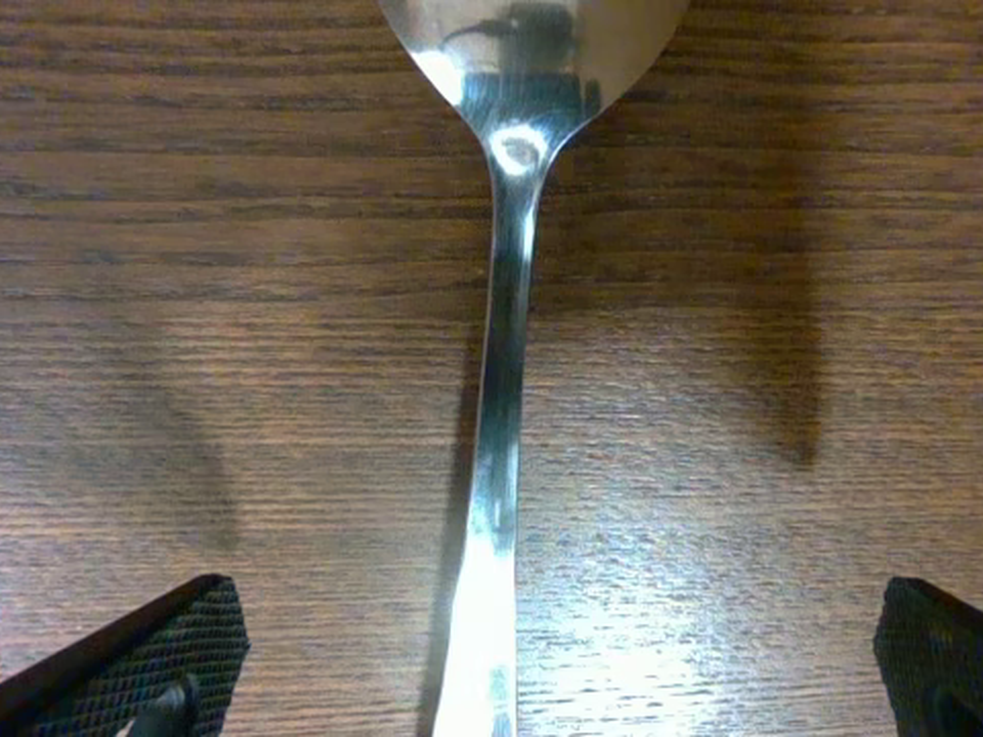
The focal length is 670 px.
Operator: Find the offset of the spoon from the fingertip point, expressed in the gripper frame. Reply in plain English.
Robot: 0.3 cm left, 7.1 cm up and 1.5 cm forward, relative to the hand.
